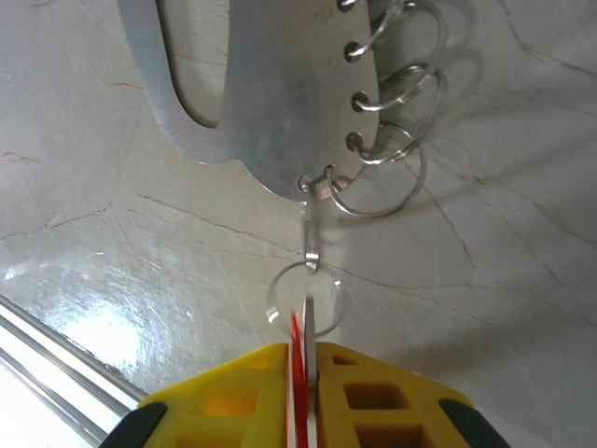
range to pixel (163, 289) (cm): 14.0
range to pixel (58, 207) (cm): 16.6
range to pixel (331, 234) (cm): 9.7
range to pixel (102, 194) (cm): 14.6
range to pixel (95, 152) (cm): 14.2
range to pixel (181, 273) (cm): 13.2
